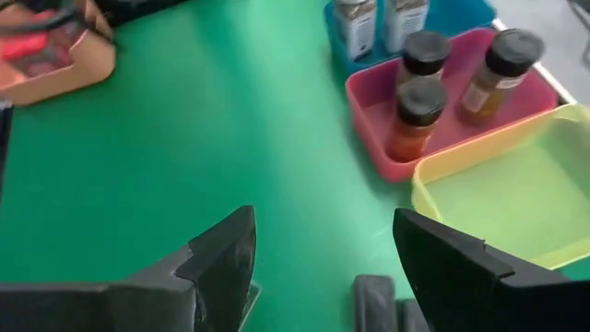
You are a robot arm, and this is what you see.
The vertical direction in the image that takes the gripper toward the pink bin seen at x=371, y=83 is up.
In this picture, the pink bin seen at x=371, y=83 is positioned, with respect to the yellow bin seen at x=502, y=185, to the left.
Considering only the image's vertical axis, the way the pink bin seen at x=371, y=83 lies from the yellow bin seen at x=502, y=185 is up.
